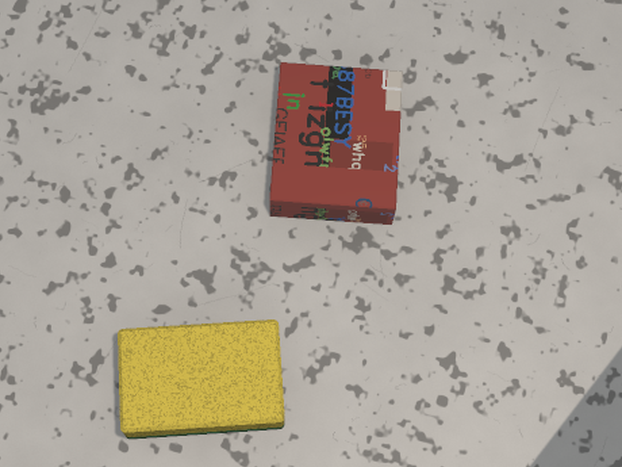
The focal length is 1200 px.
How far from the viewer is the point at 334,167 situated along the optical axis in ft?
2.27

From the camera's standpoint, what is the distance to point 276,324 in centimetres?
66.5

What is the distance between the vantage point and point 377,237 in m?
0.71

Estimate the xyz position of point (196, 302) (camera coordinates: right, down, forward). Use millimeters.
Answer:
(-66, 40, 694)

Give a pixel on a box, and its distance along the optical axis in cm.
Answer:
(336, 144), 69.6 cm

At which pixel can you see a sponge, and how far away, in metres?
[200,379], 0.653 metres

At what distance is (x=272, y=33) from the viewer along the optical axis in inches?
29.54

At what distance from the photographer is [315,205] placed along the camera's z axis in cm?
68.7

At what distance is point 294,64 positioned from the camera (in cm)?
71.2

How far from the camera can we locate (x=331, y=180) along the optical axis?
68.9 cm

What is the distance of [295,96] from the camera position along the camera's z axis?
70.5cm
